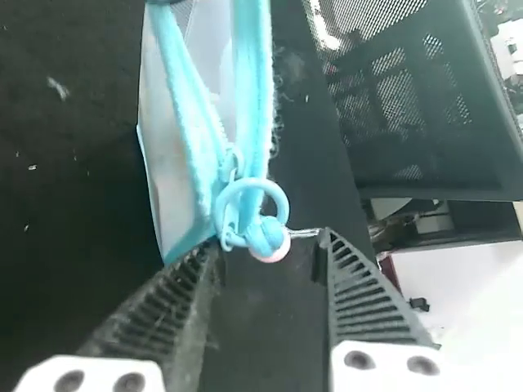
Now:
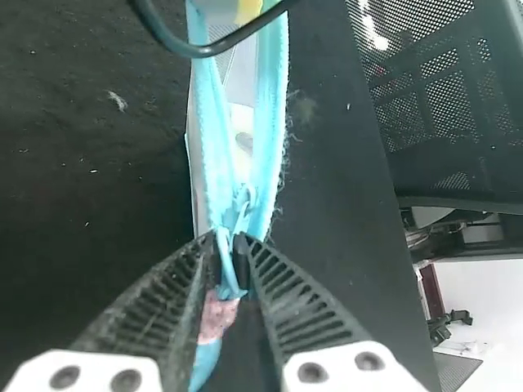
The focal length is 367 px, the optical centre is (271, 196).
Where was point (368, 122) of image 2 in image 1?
[323, 118]
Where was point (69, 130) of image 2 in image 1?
[3, 120]
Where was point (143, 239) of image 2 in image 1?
[92, 240]
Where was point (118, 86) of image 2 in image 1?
[58, 73]
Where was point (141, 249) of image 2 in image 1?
[90, 250]
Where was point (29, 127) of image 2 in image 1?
out of view
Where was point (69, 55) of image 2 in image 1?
[2, 38]
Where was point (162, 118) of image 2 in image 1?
[109, 109]
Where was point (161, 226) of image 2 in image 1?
[112, 225]
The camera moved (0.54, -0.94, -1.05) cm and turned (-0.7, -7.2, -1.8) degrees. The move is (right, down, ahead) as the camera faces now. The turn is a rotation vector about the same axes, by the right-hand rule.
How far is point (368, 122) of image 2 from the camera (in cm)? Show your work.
In image 1: (323, 118)
Lens distortion: small
With the camera's turn undone = (323, 118) rotated by (0.7, 7.2, 1.8) degrees = (374, 114)
Parallax in y = 114 - 122 = -8 px, too small to triangulate
Estimated depth ~ 49.5 cm
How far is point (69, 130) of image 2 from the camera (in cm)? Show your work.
In image 1: (3, 120)
Lens distortion: small
With the camera's turn undone = (3, 120) rotated by (0.7, 7.2, 1.8) degrees = (70, 114)
Parallax in y = 114 - 130 = -16 px
Pixels from centre = 114 - 196 = -82 px
Depth = (focal length * move down - pixels from centre * move ahead) / parallax = (367 * (-0.94) - (-82) * (-1.05)) / (-16) = (-344.98 - 86.1) / (-16) = -431.08 / (-16) = 26.9 cm
